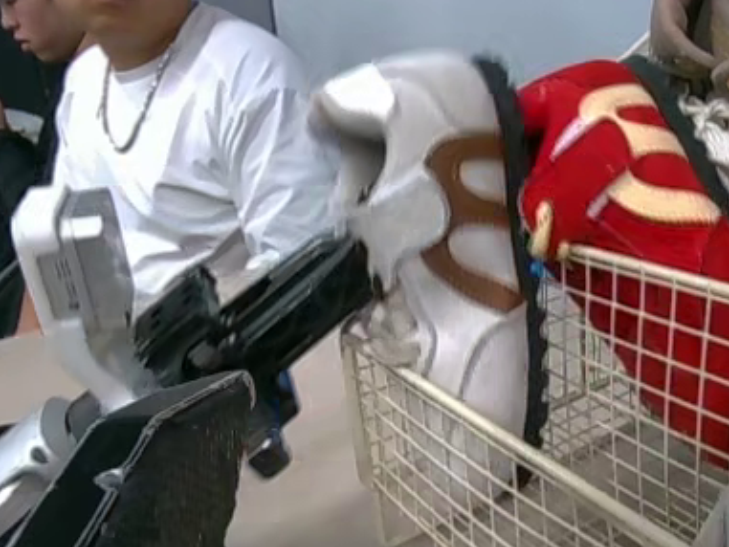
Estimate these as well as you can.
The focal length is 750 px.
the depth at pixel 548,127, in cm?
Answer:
25.7 cm
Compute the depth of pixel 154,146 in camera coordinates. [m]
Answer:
0.939 m
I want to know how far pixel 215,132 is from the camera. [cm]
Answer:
90.9 cm
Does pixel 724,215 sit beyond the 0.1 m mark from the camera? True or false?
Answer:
True
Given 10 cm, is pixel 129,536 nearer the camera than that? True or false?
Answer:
True
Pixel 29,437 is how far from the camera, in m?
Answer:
0.278 m
